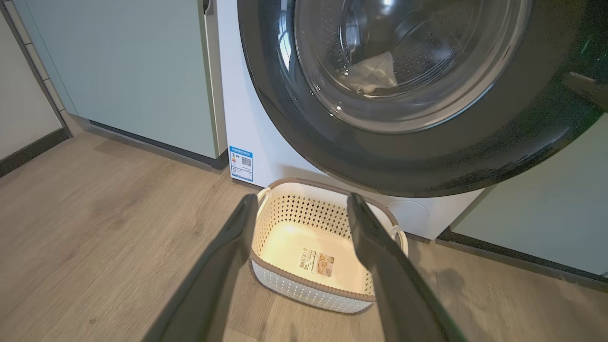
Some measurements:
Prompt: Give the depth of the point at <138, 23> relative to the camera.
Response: 18.1 in

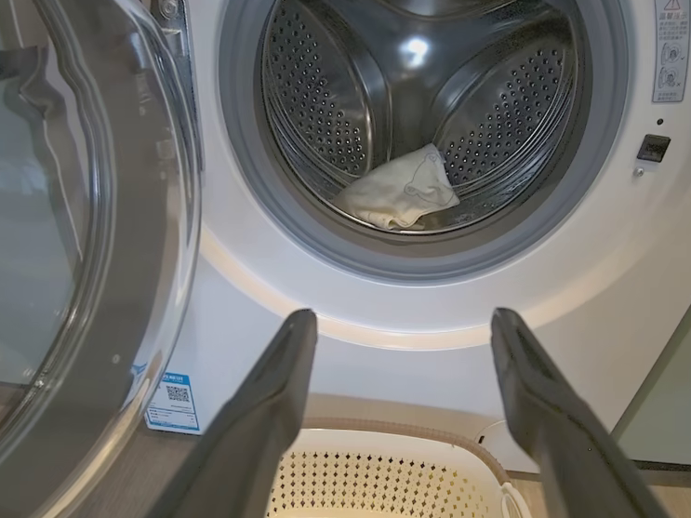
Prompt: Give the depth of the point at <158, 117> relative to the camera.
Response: 10.0 in

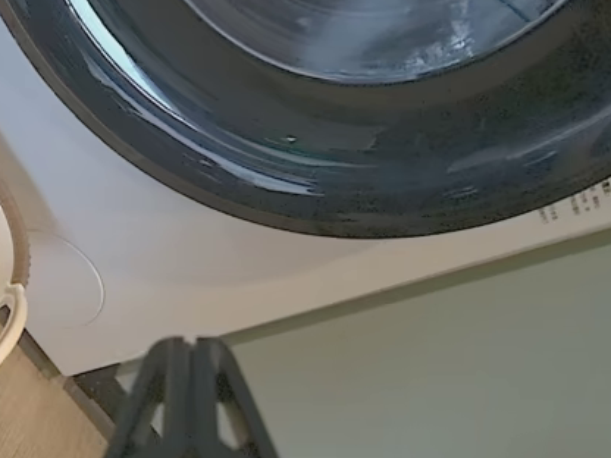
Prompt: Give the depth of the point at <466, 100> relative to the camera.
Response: 17.6 in

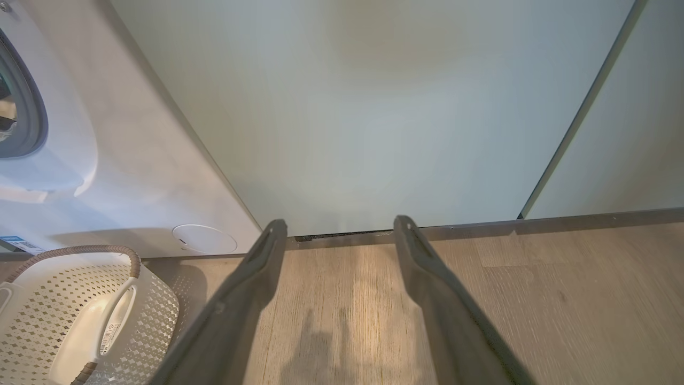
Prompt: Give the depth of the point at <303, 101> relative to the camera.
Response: 9.8 in

